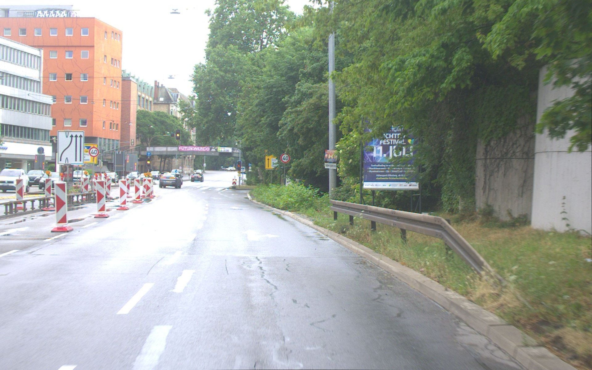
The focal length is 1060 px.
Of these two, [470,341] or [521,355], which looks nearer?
[521,355]

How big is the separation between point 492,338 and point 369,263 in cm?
855

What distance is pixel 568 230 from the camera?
17309 millimetres

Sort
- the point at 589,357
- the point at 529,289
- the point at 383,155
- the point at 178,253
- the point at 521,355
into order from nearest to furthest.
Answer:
the point at 589,357
the point at 521,355
the point at 529,289
the point at 178,253
the point at 383,155

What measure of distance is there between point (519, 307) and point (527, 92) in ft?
37.4

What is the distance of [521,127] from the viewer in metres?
21.3

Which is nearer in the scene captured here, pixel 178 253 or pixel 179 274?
pixel 179 274

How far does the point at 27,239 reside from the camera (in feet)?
75.7

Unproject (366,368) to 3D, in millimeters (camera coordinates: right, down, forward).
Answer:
(574, 1465, 8336)

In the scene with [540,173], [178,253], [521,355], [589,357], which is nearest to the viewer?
[589,357]

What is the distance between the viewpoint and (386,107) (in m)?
23.5

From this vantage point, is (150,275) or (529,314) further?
(150,275)

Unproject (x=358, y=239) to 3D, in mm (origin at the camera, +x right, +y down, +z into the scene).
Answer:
(1416, 1283, 23303)

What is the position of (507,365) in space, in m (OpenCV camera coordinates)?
(1.71, 1.47, 8.47)

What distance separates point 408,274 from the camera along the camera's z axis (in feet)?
50.6

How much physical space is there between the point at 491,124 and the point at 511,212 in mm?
1960

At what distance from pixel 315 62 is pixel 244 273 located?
4682 cm

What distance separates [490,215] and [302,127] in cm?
3617

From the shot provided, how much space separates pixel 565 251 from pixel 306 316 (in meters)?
4.90

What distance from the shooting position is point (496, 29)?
18.9 m

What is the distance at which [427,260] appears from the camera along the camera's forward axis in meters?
16.1

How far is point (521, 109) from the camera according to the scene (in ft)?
69.7

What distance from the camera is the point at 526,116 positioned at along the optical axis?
69.5ft
